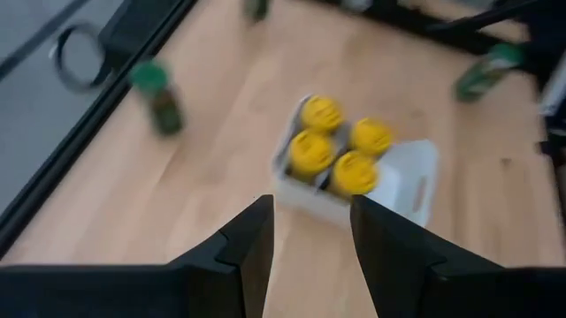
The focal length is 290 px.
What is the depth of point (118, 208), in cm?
36.2
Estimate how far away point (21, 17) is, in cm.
151.5
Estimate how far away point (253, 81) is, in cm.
49.2
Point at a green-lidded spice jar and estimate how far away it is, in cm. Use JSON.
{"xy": [148, 74], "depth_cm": 33.4}
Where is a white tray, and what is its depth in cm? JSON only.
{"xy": [403, 191], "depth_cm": 41.6}
